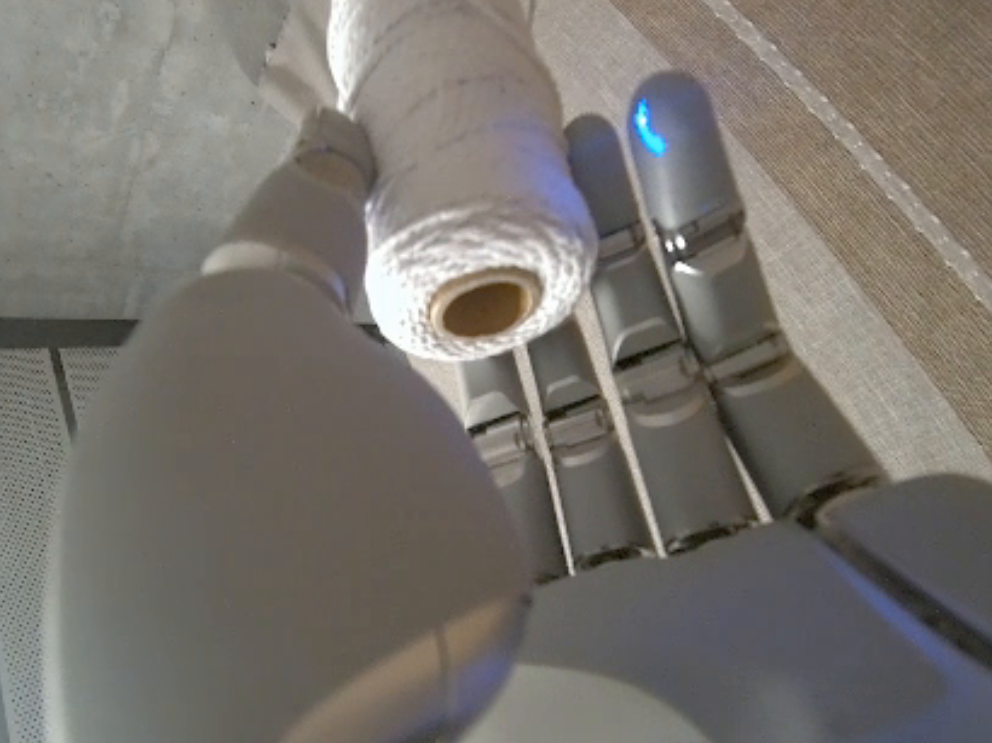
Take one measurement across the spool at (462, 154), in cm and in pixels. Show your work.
Physical span ≈ 4.0 cm
Endpoints: (377, 168), (561, 138)
Span in the image = √((561 - 377)² + (168 - 138)²) = 186 px
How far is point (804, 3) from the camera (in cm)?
41.9
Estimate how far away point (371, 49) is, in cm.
12.2
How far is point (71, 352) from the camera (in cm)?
116.5
